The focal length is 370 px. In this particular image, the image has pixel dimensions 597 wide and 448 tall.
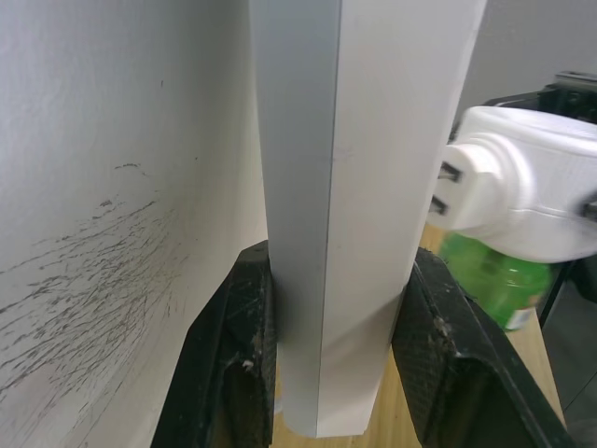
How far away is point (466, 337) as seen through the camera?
6.0 centimetres

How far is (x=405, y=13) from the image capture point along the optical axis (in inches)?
1.91

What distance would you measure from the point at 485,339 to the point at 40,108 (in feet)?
0.277

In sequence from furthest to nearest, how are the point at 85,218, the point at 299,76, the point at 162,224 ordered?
the point at 162,224 → the point at 85,218 → the point at 299,76

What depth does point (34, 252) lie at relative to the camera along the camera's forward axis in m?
0.067

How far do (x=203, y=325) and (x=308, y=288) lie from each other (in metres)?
0.021

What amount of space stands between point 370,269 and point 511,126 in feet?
0.209

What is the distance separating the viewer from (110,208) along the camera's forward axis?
0.082 m

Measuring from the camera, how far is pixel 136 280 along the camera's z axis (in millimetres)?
99

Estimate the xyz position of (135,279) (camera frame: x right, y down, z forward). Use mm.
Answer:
(-44, 15, 98)

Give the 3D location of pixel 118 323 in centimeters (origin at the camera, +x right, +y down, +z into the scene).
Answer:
(-4.8, 2.7, 9.7)

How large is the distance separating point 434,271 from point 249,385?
41 millimetres

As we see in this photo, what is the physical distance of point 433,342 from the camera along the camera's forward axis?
0.207ft

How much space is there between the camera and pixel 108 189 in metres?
0.080

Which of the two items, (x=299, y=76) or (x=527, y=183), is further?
(x=527, y=183)

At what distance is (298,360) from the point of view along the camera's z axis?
8.7cm

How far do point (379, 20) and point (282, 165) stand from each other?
2.5 centimetres

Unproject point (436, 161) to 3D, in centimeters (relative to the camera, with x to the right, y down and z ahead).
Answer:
(2.2, -1.0, 6.0)

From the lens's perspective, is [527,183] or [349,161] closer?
[349,161]

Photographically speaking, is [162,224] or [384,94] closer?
[384,94]

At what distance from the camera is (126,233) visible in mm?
90

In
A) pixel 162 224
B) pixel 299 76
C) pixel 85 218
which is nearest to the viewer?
pixel 299 76
